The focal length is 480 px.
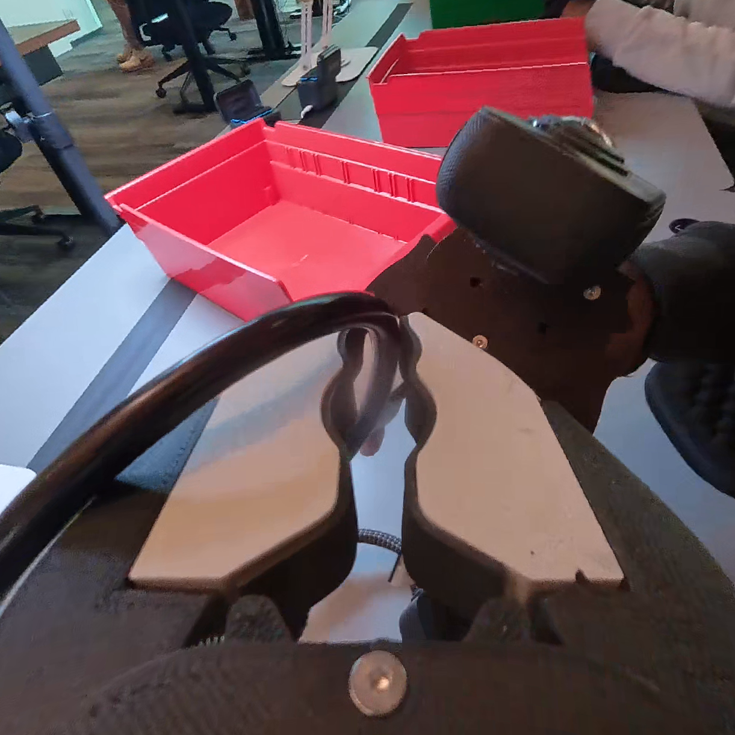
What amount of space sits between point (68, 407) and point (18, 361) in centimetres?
11.0

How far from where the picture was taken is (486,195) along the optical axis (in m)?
0.100

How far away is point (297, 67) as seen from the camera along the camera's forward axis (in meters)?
1.068

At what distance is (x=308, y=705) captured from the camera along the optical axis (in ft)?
0.162

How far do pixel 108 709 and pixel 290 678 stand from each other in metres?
0.018

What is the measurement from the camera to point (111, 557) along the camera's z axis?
68 millimetres

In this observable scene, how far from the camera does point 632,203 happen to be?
0.291ft

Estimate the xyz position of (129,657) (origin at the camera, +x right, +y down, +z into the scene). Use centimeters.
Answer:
(-2.7, 3.3, 5.7)

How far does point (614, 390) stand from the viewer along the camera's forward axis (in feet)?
1.198

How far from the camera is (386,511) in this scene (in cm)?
33.1

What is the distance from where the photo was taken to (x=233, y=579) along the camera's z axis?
0.065 metres

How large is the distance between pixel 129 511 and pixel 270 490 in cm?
2.1

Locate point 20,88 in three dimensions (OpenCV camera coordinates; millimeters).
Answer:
(-383, -310, 540)

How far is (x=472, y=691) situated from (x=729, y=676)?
0.030 meters

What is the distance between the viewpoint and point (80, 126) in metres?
3.325

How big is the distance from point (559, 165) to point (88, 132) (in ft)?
12.936

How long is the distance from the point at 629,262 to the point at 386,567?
0.728 ft

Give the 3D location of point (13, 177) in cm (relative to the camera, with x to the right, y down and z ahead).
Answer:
(-205.2, -111.2, 284.8)
